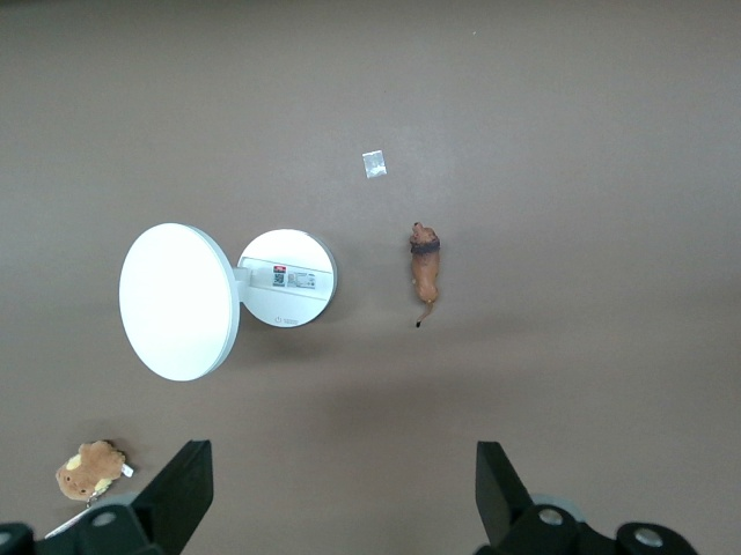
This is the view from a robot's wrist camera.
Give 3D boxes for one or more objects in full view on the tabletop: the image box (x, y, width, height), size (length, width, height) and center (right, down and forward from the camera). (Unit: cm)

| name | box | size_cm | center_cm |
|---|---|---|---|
| white round lamp | [119, 223, 218, 159] | [14.1, 11.7, 25.7] | [-12.2, 1.1, 45.0] |
| brown animal figurine | [410, 222, 30, 105] | [12.1, 3.0, 6.7] | [6.5, 0.0, 53.5] |

